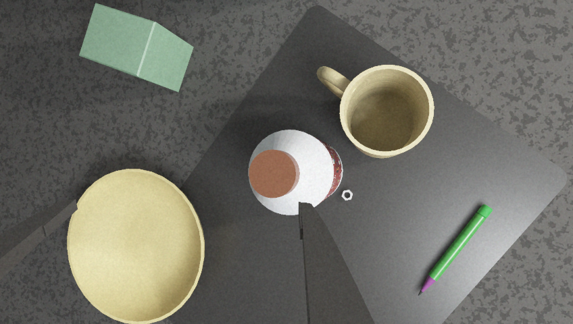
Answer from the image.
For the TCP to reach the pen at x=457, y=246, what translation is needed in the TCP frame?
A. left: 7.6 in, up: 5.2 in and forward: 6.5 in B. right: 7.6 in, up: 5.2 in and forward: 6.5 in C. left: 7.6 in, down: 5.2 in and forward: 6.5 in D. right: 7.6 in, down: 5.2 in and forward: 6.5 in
D. right: 7.6 in, down: 5.2 in and forward: 6.5 in
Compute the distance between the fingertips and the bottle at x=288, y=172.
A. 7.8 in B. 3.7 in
B. 3.7 in
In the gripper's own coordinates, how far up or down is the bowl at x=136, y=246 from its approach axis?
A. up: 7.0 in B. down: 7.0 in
B. down: 7.0 in
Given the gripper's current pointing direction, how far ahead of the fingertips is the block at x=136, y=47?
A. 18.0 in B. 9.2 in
B. 9.2 in
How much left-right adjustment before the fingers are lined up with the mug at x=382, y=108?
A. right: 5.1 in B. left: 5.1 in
A. right: 5.1 in
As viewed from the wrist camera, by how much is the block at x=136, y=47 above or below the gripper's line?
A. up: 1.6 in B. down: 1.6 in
A. up: 1.6 in
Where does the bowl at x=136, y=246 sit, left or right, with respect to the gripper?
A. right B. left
B. left
